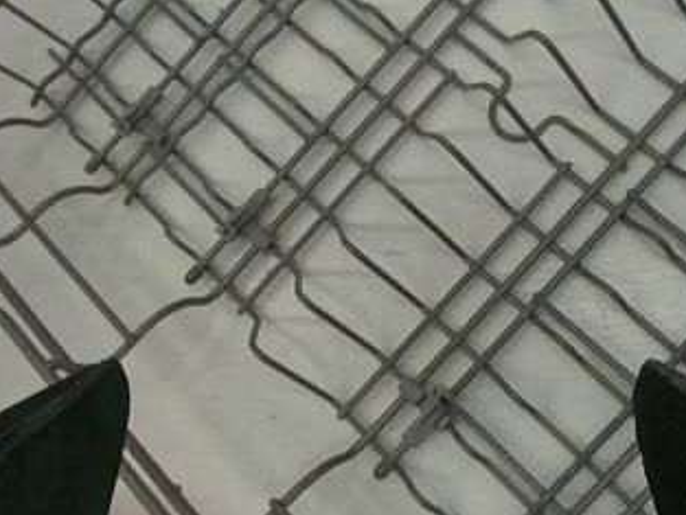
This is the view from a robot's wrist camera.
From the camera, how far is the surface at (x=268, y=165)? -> 41.5cm.
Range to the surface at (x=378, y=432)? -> 37.5cm.
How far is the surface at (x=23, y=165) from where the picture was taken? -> 47.1cm.
